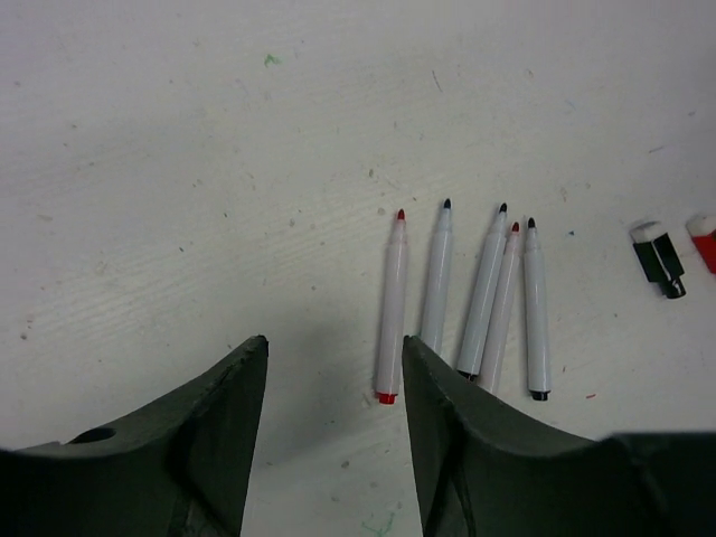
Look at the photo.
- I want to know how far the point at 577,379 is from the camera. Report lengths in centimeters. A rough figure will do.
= 22
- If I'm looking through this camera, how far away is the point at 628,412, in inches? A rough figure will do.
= 9
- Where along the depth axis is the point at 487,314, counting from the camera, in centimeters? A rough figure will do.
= 21
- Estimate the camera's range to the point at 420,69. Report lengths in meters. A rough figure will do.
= 0.21
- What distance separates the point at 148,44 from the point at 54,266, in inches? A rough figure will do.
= 4
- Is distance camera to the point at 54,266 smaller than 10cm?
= no
